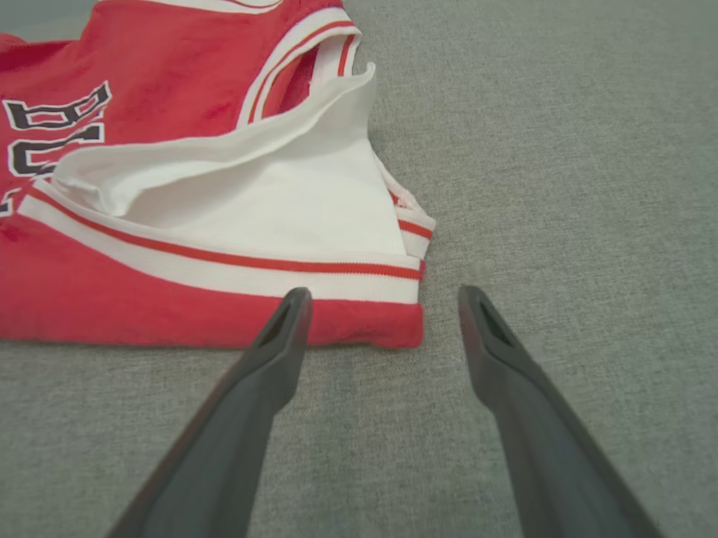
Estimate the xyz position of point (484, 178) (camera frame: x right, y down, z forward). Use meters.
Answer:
(0.055, -0.040, 0.160)

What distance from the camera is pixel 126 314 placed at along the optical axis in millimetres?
134

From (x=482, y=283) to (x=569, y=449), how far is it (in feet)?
0.267

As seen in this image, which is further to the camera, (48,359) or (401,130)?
(401,130)

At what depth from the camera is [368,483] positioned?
0.113 metres

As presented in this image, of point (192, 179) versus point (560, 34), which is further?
point (560, 34)

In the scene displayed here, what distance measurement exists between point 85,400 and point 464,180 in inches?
6.66

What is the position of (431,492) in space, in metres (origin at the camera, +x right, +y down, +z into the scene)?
(0.022, 0.068, 0.111)

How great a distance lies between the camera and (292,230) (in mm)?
144

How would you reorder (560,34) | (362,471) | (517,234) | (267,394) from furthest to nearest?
(560,34) > (517,234) > (362,471) > (267,394)

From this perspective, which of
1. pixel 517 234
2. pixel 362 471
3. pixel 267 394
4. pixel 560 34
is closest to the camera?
pixel 267 394

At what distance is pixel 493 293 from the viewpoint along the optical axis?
0.447 ft

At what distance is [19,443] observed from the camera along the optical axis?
12.5cm

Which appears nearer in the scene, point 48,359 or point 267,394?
point 267,394

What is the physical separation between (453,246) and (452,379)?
0.169ft

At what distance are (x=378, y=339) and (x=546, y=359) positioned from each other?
5.8 centimetres

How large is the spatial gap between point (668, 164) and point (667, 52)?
3.65 inches

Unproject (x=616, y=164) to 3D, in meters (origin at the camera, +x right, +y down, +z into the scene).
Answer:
(0.116, -0.048, 0.161)

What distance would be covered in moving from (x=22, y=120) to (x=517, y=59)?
267mm

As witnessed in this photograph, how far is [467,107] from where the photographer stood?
0.596 feet

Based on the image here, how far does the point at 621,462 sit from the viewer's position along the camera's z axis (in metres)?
0.110

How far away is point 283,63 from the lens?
0.182 metres

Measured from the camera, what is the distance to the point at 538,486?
6.3cm
